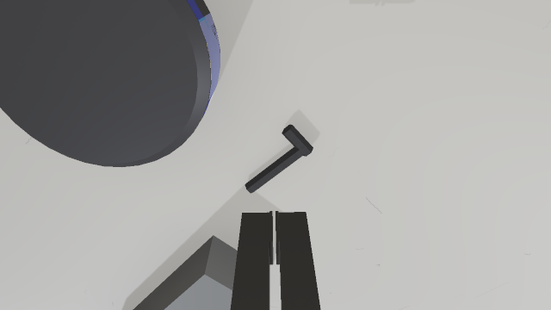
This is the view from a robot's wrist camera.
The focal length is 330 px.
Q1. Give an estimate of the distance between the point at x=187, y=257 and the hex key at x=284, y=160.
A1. Roughly 10 centimetres.

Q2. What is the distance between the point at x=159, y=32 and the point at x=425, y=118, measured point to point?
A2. Roughly 13 centimetres.

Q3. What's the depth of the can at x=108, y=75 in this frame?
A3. Roughly 12 centimetres.

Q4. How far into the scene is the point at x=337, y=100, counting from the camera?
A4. Roughly 16 centimetres.

